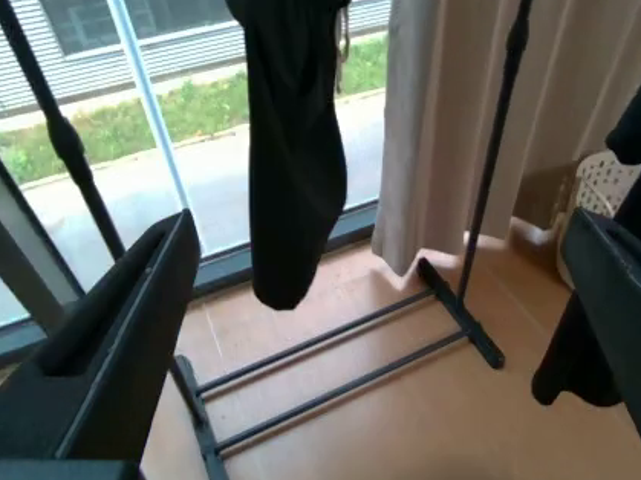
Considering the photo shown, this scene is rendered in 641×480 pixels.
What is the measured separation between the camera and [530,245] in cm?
163.8

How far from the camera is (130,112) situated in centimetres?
122.5

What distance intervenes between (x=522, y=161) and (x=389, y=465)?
883mm

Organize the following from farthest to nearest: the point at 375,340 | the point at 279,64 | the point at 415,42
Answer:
1. the point at 375,340
2. the point at 415,42
3. the point at 279,64

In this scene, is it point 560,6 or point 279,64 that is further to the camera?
point 560,6

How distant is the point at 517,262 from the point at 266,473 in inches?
39.19

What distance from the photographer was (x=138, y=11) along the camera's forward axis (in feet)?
3.578

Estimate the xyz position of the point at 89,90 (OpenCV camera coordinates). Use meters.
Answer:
(-0.510, -0.332, 1.144)

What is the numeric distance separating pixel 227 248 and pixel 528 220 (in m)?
0.974

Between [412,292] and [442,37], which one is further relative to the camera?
[412,292]

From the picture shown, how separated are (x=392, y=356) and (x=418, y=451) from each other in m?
0.265

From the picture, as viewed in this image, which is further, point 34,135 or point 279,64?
point 34,135

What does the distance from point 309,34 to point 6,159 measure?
92.8cm

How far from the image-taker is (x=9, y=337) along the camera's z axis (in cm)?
151.1

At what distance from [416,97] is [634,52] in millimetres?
597

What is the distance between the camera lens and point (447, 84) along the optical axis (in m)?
1.167

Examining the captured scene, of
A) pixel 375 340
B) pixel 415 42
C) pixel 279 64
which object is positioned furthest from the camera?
pixel 375 340

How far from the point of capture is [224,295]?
1542 mm

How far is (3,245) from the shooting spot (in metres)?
1.150

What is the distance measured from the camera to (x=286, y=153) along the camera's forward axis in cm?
60.0

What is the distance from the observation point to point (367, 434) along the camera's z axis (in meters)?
1.217

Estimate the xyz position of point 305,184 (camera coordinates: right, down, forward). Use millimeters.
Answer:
(-17, -73, 656)

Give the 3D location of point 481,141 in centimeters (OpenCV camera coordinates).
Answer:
(43.2, -26.4, 131.4)
